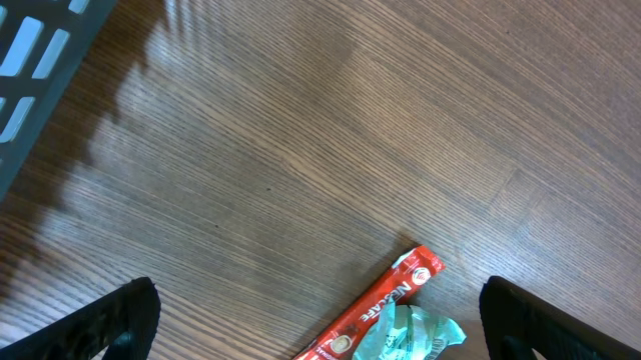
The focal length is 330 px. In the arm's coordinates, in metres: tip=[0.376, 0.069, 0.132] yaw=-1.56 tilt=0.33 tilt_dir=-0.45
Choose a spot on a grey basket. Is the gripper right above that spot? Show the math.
Grey basket: pixel (50, 28)
Where the gripper would land: (290, 194)
Gap right in the image ~ -0.109 m
Gap up in the image ~ 0.091 m
Image right, in the arm's axes = (cos(yaw), sin(yaw)) = (cos(-1.56), sin(-1.56)) = (0.011, -1.000)
Image up, in the arm's axes = (-sin(yaw), cos(yaw)) = (1.000, 0.011)
Move = gap right * image right + gap up * image up = -0.109 * (0.011, -1.000) + 0.091 * (1.000, 0.011) = (0.090, 0.110) m
New position = tip + move = (0.376, 0.069) + (0.090, 0.110) = (0.466, 0.179) m
Length of the move = sqrt(0.090**2 + 0.110**2) = 0.142 m
Lined up (within 0.02 m)? 0.142 >= 0.02, so no
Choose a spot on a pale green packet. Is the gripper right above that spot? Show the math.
Pale green packet: pixel (411, 334)
Where the gripper would land: (290, 194)
Gap right in the image ~ 0.080 m
Gap up in the image ~ -0.092 m
Image right, in the arm's axes = (cos(yaw), sin(yaw)) = (cos(-1.56), sin(-1.56)) = (0.011, -1.000)
Image up, in the arm's axes = (-sin(yaw), cos(yaw)) = (1.000, 0.011)
Move = gap right * image right + gap up * image up = 0.080 * (0.011, -1.000) + (-0.092) * (1.000, 0.011) = (-0.091, -0.081) m
New position = tip + move = (0.376, 0.069) + (-0.091, -0.081) = (0.285, -0.012) m
Length of the move = sqrt((-0.091)**2 + (-0.081)**2) = 0.122 m
Lined up (within 0.02 m)? 0.122 >= 0.02, so no
